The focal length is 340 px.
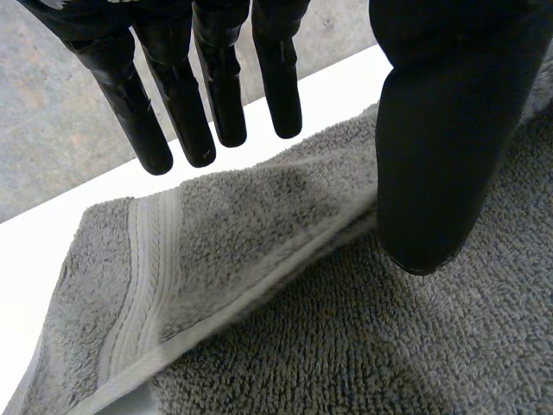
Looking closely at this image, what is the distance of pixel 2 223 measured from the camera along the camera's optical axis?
521 mm

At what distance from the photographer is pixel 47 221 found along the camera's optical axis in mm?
465

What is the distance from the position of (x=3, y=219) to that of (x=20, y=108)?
182 millimetres

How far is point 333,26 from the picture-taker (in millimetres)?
661

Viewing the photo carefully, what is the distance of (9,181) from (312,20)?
0.591m

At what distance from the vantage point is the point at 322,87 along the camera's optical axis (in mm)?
575

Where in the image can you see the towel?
(217, 225)

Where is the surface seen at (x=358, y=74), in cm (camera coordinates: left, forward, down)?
(-13.8, 57.8, -23.2)

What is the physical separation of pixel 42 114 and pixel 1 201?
15.5 cm

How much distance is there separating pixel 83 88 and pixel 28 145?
123mm

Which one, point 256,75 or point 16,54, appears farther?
point 256,75

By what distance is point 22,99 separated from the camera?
0.500m

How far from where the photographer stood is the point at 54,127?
529mm

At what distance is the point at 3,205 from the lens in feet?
1.764

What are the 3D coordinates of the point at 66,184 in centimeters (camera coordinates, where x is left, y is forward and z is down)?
(35.2, 56.3, -4.3)

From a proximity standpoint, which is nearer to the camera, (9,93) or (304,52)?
(9,93)

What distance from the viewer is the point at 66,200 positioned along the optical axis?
0.525 m
